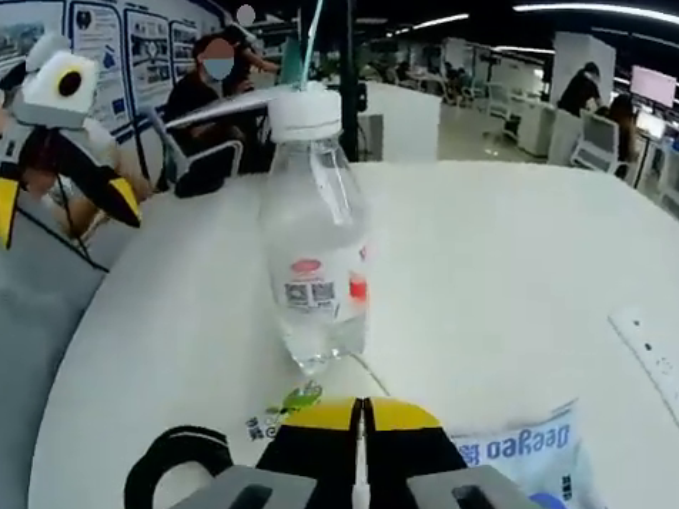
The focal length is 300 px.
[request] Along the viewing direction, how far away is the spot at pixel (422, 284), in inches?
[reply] 11.0
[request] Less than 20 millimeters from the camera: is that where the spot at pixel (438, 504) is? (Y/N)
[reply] N.
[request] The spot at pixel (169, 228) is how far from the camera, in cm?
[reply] 40.0
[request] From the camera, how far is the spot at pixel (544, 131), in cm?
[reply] 301.2
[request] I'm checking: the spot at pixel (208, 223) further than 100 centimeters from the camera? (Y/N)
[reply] N.
